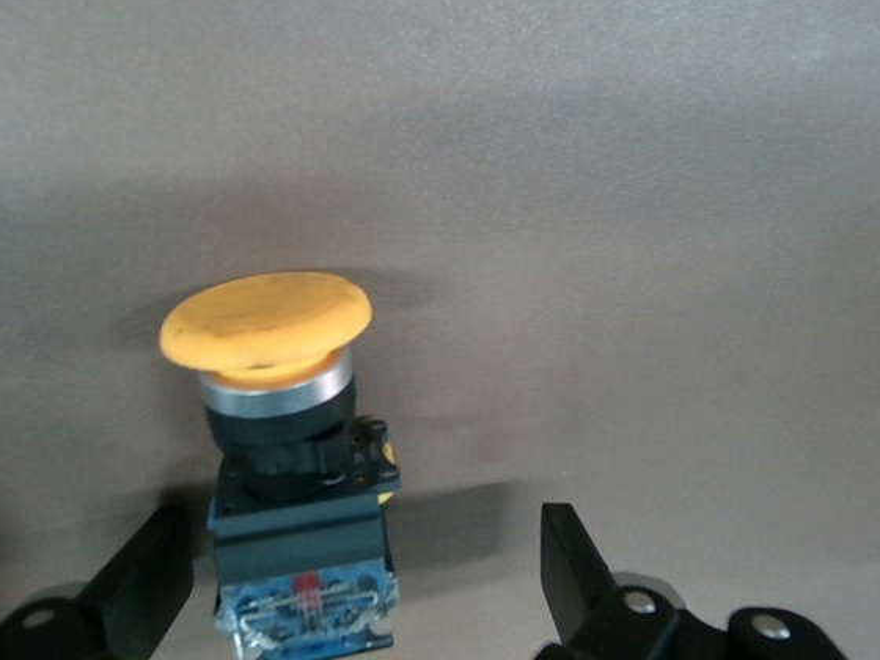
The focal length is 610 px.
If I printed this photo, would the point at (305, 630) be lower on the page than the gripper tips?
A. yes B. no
A. yes
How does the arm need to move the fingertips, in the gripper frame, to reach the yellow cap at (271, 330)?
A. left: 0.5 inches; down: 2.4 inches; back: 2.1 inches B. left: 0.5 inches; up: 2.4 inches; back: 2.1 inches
B. left: 0.5 inches; up: 2.4 inches; back: 2.1 inches
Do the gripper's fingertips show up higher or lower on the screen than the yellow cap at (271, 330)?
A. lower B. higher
A. lower
